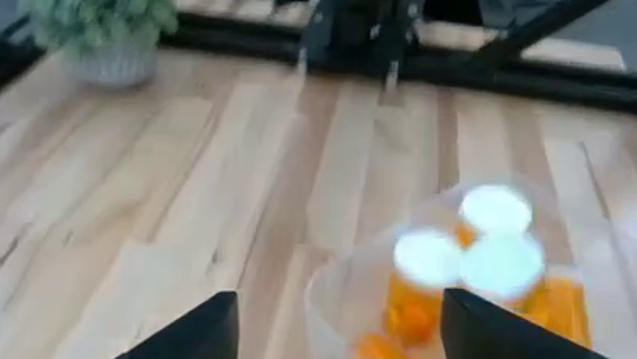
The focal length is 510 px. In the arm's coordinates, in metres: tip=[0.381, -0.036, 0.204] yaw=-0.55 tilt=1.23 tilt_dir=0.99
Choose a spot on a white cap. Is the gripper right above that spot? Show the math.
White cap: pixel (428, 253)
Going straight down, the gripper lands: below the picture
Gap right in the picture ≈ 0.078 m
Gap up in the picture ≈ 0.152 m
Picture right, in the arm's axes = (cos(yaw), sin(yaw)) = (cos(-0.55), sin(-0.55)) = (0.853, -0.523)
Picture up, in the arm's axes = (-sin(yaw), cos(yaw)) = (0.523, 0.853)
Move = gap right * picture right + gap up * picture up = 0.078 * (0.853, -0.523) + 0.152 * (0.523, 0.853) = (0.146, 0.089) m
New position = tip + move = (0.381, -0.036) + (0.146, 0.089) = (0.527, 0.053) m
Distance to move = sqrt(0.146^2 + 0.089^2) = 0.171 m
Lined up (within 0.02 m)? 0.171 >= 0.02, so no
